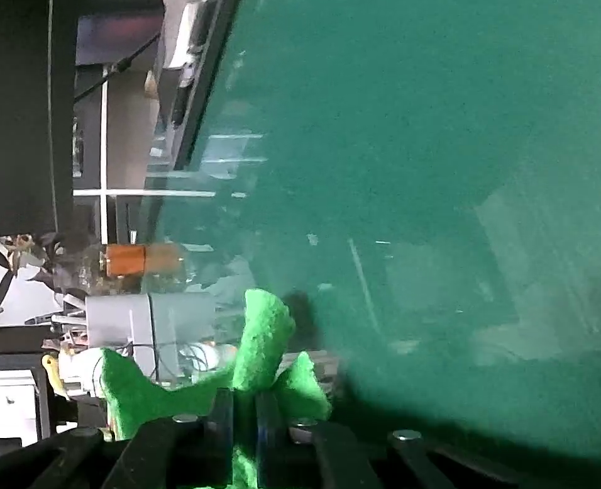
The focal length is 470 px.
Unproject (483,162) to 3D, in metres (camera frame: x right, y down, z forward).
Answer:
(0.050, -0.023, 0.119)

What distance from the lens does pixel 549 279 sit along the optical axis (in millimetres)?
99

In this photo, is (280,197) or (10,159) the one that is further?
(10,159)

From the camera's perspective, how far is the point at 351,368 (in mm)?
173

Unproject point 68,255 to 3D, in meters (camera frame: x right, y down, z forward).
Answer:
(-0.392, 0.013, 0.723)

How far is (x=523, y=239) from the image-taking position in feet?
0.35

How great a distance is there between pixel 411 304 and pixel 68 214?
449 mm

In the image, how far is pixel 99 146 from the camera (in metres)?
1.68

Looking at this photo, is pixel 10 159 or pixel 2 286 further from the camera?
pixel 2 286

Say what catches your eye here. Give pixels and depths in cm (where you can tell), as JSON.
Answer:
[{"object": "orange-labelled bottle", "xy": [139, 259], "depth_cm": 66.7}, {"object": "cloth", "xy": [259, 341]}]

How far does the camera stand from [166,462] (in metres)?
0.07

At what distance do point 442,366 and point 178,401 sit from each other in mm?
86

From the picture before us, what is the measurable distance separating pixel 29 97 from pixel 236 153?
0.20 metres

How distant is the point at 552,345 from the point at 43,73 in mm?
377

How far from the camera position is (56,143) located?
383mm

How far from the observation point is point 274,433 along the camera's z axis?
0.09m

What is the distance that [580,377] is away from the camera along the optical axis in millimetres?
88

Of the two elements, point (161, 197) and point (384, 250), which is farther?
point (161, 197)
